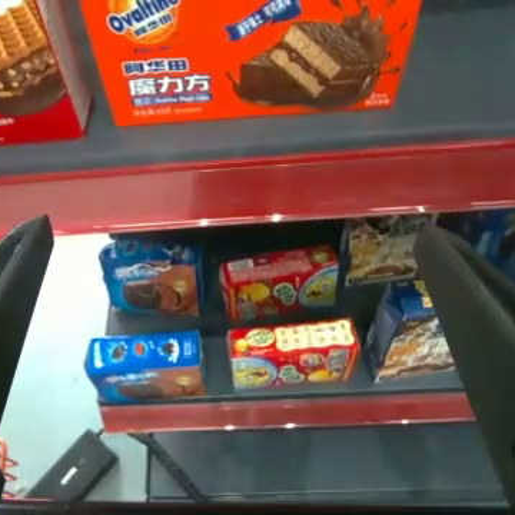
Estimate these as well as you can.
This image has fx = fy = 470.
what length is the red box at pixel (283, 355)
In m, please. 0.141 metres.
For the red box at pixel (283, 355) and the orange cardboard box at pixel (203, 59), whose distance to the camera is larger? The red box.
